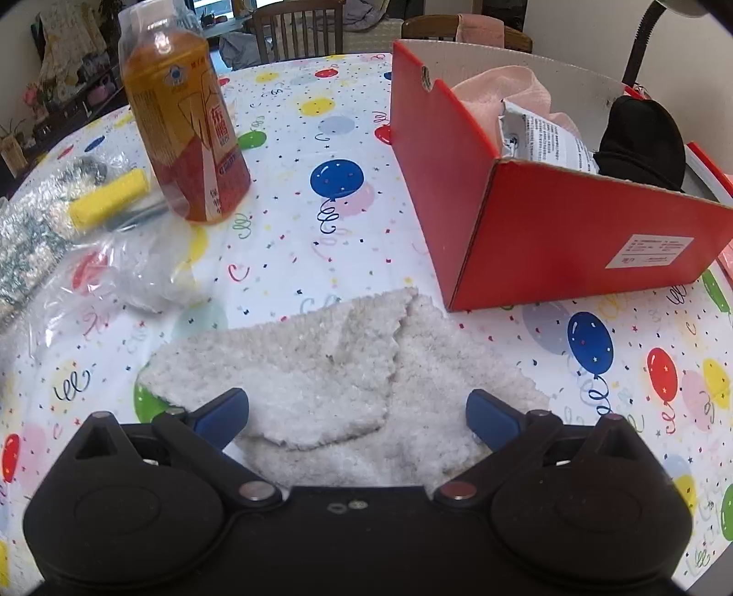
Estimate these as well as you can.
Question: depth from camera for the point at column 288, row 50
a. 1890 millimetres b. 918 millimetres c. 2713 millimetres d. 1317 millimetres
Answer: d.

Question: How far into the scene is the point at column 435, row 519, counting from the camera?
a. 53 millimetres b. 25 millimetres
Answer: a.

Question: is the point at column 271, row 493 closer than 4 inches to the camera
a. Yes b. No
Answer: a.

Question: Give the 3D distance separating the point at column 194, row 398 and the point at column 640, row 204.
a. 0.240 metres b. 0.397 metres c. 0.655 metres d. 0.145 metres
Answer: a.

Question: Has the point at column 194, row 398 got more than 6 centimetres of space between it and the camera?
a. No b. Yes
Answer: b.

